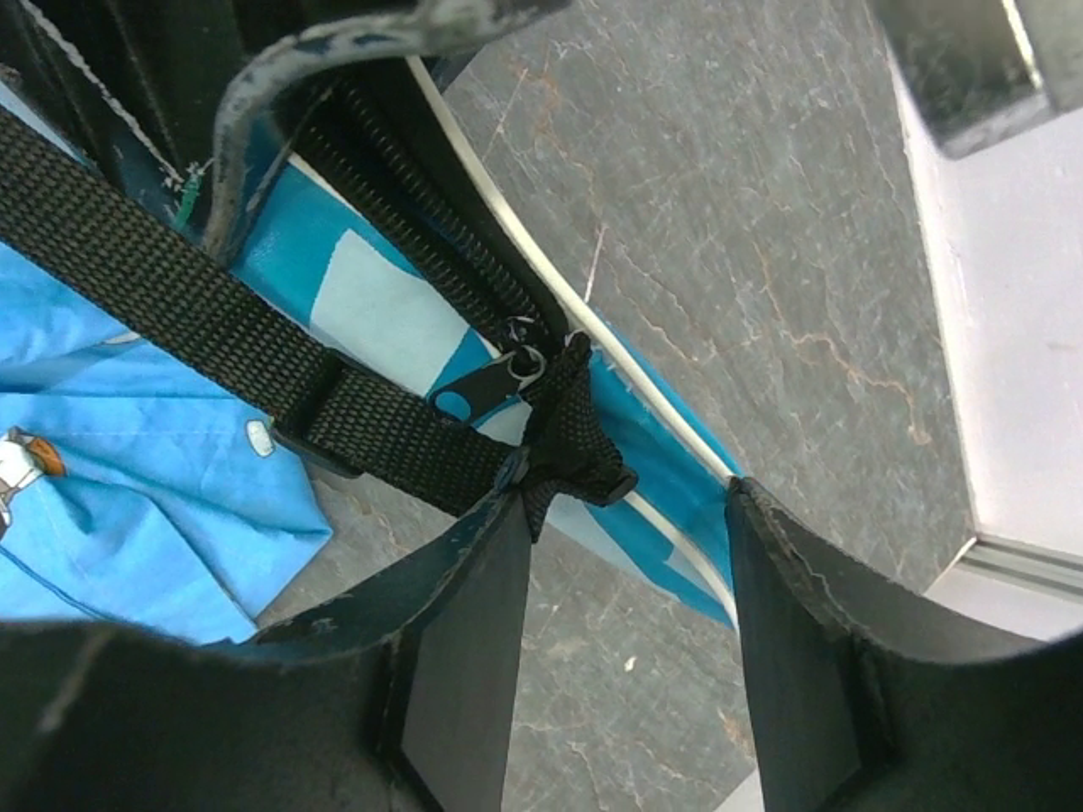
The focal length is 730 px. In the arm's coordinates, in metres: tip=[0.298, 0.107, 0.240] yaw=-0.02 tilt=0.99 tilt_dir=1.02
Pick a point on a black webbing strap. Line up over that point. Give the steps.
Black webbing strap: pixel (2, 176)
Spot straight below the gripper: (631, 490)
Gap right in the picture ~ -0.096 m
Gap up in the picture ~ 0.055 m
Picture right, in the arm's axes = (cos(yaw), sin(yaw)) = (cos(-0.02), sin(-0.02)) = (1.000, -0.020)
Picture up, in the arm's axes = (-sin(yaw), cos(yaw)) = (0.020, 1.000)
Move = gap right * picture right + gap up * picture up = -0.096 * (1.000, -0.020) + 0.055 * (0.020, 1.000) = (-0.095, 0.057) m
Goal = tip + move = (0.298, 0.107) + (-0.095, 0.057) = (0.203, 0.164) m
Length of the move = sqrt((-0.095)**2 + 0.057**2) = 0.111 m
Lined up to begin with (within 0.02 m)? 0.111 >= 0.02, so no
